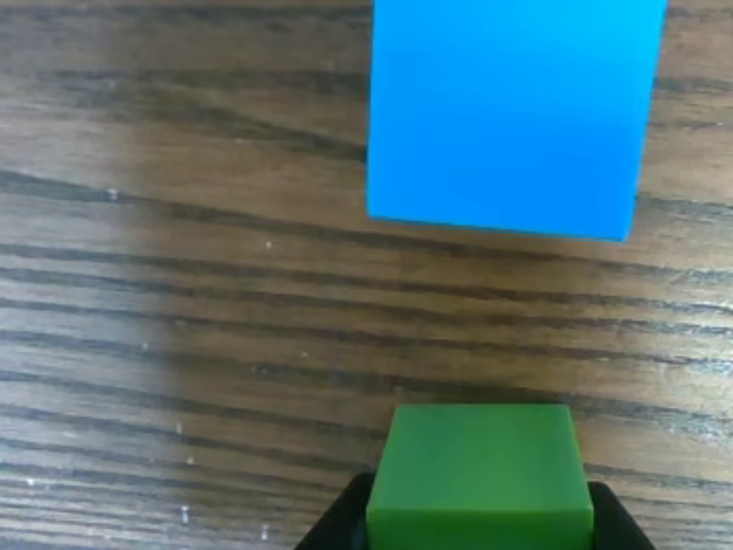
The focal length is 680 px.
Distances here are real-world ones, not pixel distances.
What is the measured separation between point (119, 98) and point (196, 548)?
71mm

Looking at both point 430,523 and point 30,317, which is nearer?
point 430,523

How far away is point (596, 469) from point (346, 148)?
61mm

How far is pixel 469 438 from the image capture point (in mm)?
91

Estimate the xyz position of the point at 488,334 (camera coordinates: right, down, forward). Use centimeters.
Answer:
(1.8, 0.9, 9.8)

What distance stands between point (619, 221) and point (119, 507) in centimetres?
9.3

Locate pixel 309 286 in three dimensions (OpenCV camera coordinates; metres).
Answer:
(-0.008, 0.002, 0.101)

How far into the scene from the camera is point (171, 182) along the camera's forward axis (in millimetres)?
102

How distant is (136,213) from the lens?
0.341 feet

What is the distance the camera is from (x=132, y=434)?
11.3 cm

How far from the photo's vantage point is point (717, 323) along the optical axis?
0.300 feet

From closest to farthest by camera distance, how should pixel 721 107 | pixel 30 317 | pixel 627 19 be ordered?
pixel 627 19 → pixel 721 107 → pixel 30 317

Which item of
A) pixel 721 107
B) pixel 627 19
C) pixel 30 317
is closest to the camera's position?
pixel 627 19

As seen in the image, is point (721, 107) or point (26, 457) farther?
point (26, 457)

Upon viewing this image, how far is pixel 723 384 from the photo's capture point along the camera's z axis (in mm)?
93

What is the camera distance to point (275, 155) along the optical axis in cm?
9.9

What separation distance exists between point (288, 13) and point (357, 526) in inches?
2.56

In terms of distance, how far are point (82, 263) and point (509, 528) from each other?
7.1 cm

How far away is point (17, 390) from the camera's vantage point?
4.48 inches

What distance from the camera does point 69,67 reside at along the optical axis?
10.1 centimetres

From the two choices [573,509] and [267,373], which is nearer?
[573,509]

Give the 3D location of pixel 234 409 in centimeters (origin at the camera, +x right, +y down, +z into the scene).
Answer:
(-2.0, 2.1, 10.8)

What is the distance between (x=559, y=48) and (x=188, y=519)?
93mm
